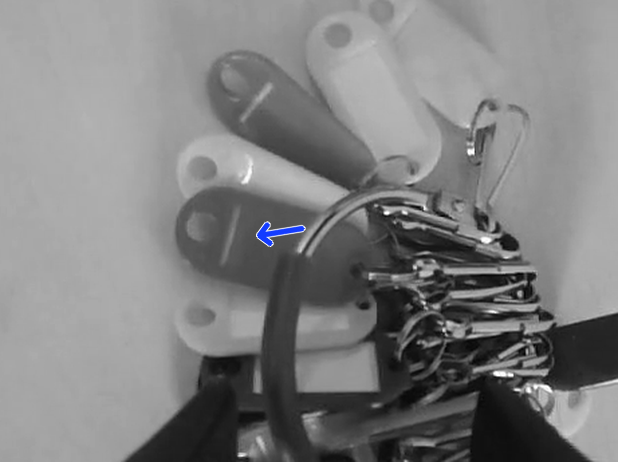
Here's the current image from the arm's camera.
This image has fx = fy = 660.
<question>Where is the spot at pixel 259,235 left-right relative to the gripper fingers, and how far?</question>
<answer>0.9 inches left.</answer>
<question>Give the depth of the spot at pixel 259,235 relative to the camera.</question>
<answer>6.1 inches.</answer>
